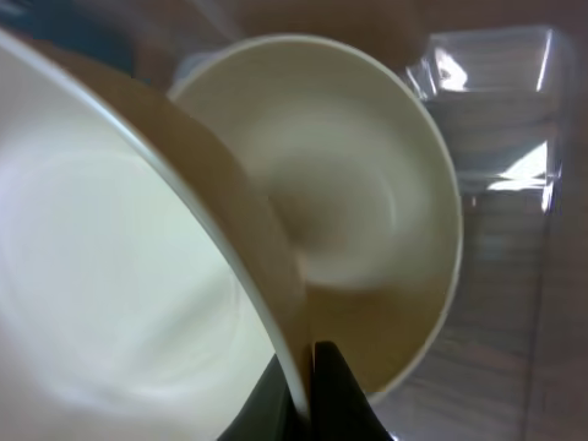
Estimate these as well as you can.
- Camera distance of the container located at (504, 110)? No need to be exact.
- 0.20 metres
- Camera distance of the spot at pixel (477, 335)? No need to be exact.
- 0.21 metres
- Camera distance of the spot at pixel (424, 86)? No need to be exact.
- 0.22 metres
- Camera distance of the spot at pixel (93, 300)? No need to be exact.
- 0.15 metres
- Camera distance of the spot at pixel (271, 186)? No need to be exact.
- 0.23 metres
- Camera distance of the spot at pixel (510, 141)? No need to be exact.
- 0.20 metres
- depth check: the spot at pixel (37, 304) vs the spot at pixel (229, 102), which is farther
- the spot at pixel (229, 102)
